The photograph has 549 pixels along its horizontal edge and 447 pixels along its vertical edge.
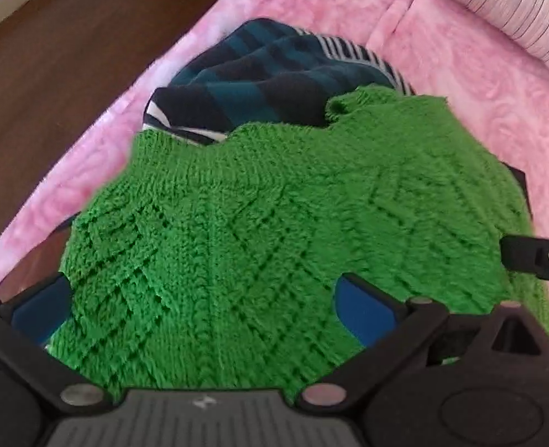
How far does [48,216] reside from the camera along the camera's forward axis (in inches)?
10.27

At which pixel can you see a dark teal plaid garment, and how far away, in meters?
(260,85), 0.277 meters

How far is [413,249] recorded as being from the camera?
18.5 cm

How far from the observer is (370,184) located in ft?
0.670

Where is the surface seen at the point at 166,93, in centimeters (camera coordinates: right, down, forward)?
(-7.3, -8.8, 26.5)

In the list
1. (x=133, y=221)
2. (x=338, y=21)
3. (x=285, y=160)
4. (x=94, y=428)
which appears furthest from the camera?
(x=338, y=21)

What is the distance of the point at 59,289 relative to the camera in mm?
117

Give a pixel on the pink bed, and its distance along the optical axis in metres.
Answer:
[354, 8], 0.423 metres

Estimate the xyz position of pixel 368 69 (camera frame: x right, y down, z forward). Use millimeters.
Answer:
(79, -121, 312)

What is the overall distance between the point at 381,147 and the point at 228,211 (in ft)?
0.316

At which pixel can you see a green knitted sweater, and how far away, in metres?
(271, 224), 0.188 metres

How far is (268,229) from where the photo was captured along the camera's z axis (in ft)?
0.612

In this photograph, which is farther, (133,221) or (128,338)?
(133,221)

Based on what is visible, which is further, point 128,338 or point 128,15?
point 128,15

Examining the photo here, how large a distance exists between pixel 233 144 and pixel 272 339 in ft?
0.359

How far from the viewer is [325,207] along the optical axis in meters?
0.196

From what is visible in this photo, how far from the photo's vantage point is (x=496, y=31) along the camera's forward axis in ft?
1.660

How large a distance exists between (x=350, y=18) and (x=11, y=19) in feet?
3.692

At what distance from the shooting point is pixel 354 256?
18.3 cm

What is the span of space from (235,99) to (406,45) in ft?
0.902
